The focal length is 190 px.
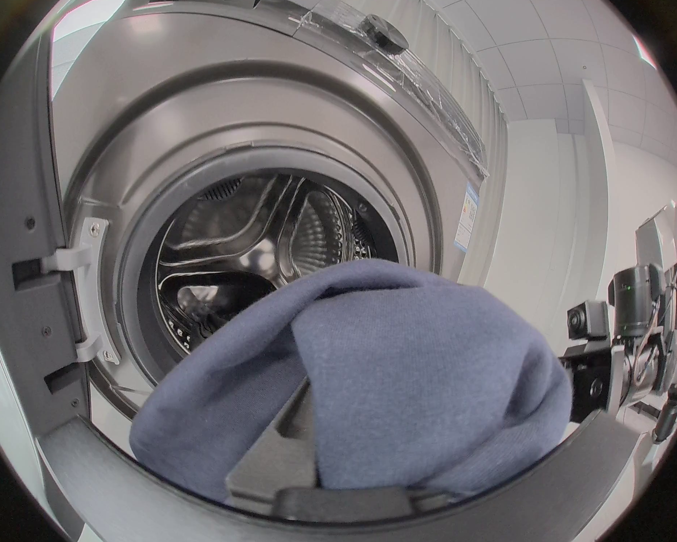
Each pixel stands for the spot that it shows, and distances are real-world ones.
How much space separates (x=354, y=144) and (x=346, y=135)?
0.012 m

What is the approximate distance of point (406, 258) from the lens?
0.734 feet

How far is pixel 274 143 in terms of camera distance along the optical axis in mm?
120

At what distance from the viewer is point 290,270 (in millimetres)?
453

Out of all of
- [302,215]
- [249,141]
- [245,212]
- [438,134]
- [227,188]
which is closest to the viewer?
[249,141]

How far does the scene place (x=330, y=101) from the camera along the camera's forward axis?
0.426ft

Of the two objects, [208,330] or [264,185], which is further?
[264,185]

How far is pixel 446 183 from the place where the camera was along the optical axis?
224 millimetres

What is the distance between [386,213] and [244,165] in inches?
5.46

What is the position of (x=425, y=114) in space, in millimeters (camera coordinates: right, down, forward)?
(106, -187, 172)

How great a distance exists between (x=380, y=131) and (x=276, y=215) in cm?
30.0

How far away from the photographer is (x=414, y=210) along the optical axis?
0.707 ft

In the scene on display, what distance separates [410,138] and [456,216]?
146 millimetres

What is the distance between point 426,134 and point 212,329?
46.6cm

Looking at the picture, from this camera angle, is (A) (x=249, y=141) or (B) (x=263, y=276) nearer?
(A) (x=249, y=141)

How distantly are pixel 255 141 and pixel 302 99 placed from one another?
0.057m

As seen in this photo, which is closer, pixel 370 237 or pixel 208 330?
pixel 370 237

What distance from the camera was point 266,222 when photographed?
0.389 meters

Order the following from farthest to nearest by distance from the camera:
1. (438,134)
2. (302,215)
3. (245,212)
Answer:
(302,215) > (245,212) > (438,134)

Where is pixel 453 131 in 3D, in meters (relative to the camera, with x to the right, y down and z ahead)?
(0.162, -0.194, 0.198)

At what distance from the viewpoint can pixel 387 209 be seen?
0.186 m

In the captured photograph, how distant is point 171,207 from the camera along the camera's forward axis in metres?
0.098

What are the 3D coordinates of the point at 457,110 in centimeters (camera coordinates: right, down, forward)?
(18.7, -24.8, 20.5)
